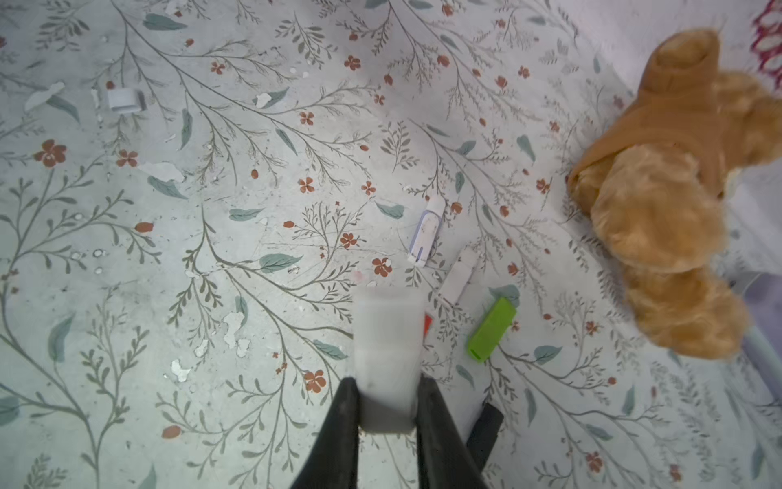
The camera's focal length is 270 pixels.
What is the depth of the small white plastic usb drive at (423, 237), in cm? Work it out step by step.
Actual span ~ 6.9 cm
Endpoints: (414, 264), (439, 195)
Apparent span = sqrt((439 - 414)**2 + (264 - 195)**2) = 73 px
Distance from the camera = focal length * actual span / apparent span = 270 * 6.9 / 73 = 25.5 cm
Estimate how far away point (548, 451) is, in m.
0.230
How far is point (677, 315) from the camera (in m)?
0.211
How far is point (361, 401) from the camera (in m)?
0.089
